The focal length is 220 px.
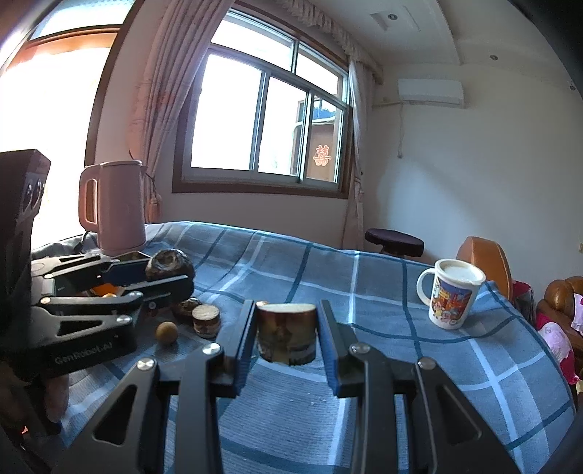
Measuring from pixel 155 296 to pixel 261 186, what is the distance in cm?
154.8

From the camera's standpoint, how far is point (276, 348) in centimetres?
10.3

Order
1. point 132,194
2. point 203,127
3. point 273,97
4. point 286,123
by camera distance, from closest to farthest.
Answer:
point 132,194, point 203,127, point 273,97, point 286,123

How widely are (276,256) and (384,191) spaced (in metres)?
2.352

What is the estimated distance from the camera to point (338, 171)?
2.284 metres

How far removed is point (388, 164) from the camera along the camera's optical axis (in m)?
2.262

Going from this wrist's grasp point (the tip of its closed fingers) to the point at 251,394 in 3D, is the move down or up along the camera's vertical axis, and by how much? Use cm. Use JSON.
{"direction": "down", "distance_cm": 9.7}

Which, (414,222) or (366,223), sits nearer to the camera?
(414,222)

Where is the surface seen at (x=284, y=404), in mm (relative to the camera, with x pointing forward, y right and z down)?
(164, -1, 139)

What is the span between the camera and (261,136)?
4.945 ft

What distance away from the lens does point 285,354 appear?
0.102 meters

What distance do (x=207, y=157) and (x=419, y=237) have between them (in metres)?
2.210

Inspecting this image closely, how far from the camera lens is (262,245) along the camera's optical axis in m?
0.478

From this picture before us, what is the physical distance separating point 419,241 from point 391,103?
65.63 inches

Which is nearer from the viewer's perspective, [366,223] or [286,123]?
[286,123]

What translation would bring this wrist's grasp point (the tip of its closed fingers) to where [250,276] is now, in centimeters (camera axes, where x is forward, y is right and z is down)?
(27.2, -6.3, 1.3)

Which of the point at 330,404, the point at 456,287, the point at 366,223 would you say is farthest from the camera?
the point at 366,223

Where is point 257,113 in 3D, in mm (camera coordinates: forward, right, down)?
(1446, -205, -1025)

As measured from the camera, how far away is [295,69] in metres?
1.459

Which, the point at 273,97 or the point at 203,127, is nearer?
the point at 203,127

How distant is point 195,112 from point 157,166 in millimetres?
394

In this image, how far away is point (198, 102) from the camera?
106.3 centimetres

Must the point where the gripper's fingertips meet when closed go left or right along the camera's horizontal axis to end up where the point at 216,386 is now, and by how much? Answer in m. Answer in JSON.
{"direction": "left", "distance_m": 0.024}

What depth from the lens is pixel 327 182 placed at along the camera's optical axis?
7.311ft

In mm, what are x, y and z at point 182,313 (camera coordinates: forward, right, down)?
(253, -130, 81)

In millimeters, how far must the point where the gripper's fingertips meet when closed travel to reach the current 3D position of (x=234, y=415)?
113

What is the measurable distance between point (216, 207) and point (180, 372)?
1.417 metres
